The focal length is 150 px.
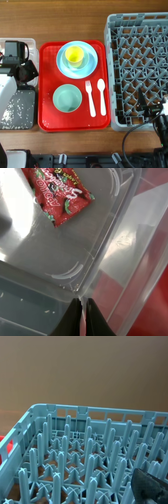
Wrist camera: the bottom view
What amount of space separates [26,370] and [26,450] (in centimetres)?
34.1

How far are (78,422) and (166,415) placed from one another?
0.792 feet

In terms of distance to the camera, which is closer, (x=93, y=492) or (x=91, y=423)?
(x=93, y=492)

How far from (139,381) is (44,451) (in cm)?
42.3

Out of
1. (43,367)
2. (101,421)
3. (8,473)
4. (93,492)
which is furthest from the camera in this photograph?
(43,367)

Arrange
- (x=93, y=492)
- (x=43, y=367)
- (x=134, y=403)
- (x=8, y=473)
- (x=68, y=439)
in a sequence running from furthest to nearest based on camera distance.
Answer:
1. (x=134, y=403)
2. (x=43, y=367)
3. (x=68, y=439)
4. (x=8, y=473)
5. (x=93, y=492)

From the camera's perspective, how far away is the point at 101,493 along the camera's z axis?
28.1 cm

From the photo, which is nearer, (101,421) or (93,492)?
(93,492)

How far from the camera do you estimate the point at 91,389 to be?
59.2 cm

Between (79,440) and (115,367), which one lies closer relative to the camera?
(79,440)

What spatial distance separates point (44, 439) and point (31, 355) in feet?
1.121

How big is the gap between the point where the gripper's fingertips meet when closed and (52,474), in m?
0.250

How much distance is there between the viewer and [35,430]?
17.10 inches

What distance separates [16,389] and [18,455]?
1.205 ft

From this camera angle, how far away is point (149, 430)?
448 millimetres

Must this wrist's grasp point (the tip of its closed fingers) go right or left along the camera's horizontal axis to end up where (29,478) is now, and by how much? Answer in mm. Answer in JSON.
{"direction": "left", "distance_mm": 95}

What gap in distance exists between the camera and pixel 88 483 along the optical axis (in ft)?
0.989

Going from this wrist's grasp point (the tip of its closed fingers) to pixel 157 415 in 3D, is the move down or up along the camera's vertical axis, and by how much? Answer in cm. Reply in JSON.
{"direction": "up", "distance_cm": 4.7}

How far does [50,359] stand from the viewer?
1.781 ft

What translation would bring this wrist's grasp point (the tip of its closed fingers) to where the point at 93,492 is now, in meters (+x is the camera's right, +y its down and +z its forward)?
(0.030, 0.077, 0.142)

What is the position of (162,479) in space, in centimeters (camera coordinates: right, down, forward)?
(16.7, 12.9, 35.8)

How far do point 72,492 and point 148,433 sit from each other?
27.9cm

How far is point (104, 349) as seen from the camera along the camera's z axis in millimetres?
532

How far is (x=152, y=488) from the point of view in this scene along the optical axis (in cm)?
8.1

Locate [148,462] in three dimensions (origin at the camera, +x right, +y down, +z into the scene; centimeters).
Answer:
(14.6, 9.8, 37.8)

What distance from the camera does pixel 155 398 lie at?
2.002 ft

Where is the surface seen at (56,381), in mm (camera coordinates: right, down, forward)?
(-108, -148, 578)
